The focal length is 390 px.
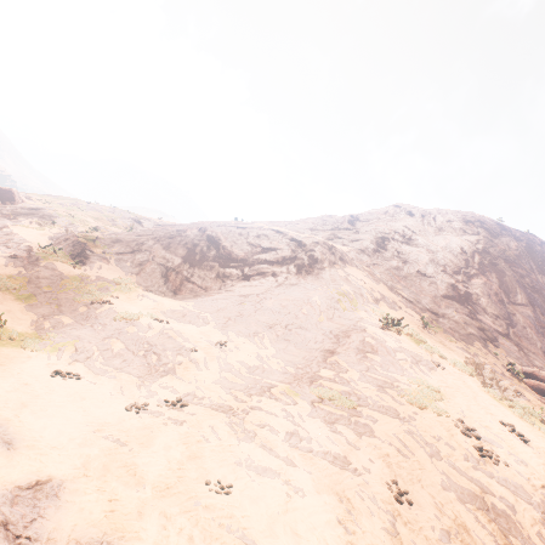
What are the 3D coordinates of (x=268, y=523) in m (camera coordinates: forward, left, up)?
(6.43, 0.11, -3.93)

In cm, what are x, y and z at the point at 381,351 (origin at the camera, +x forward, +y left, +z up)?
(1559, -402, -294)

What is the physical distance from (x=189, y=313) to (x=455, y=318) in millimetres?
17327

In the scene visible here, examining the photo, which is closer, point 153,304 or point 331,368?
point 331,368

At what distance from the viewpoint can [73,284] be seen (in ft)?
57.8

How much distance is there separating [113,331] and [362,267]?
19593 mm

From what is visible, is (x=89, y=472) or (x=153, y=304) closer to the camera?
(x=89, y=472)

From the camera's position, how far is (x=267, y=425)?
31.3ft

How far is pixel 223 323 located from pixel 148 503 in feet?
35.9

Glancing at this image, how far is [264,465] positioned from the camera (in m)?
7.88

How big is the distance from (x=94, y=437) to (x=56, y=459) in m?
1.03

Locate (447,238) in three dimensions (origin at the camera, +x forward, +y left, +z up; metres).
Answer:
(35.97, -15.01, 3.10)

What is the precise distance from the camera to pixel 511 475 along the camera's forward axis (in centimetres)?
1033

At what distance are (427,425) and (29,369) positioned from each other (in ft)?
35.5

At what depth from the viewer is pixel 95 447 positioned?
7.04m

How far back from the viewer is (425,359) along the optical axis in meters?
15.8

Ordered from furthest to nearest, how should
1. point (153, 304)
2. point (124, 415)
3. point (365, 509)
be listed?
point (153, 304)
point (124, 415)
point (365, 509)

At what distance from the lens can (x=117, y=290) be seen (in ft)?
58.7

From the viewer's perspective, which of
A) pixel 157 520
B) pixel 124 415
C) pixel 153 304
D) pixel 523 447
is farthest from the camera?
pixel 153 304

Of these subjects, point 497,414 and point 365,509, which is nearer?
point 365,509

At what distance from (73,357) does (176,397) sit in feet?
13.1

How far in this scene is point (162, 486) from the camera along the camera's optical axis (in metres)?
6.48

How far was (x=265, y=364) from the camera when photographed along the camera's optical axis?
13.7 meters
